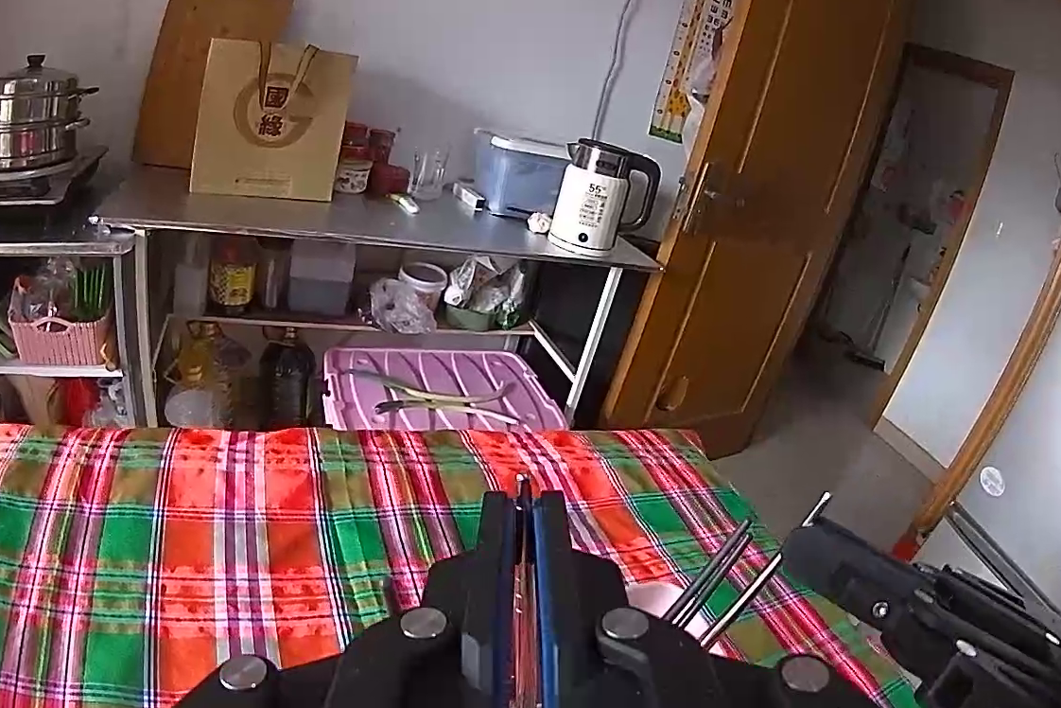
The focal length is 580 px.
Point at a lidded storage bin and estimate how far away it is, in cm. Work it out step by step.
Location: (441, 387)
Edges: (325, 387), (545, 392)
Size in pixels = sqrt((545 - 325)**2 + (392 - 387)**2) = 220 px
Real size ~ 54.3 cm
Depth = focal length * real size / size in pixels = 580 * 54.3 / 220 = 143.2 cm
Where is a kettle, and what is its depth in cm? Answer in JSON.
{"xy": [601, 198], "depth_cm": 118.9}
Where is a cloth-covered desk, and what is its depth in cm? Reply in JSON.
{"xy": [157, 595], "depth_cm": 32.2}
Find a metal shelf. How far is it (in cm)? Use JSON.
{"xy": [384, 226], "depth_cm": 111.4}
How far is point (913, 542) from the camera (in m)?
1.285
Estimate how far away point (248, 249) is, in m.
1.251
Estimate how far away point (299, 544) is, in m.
0.412
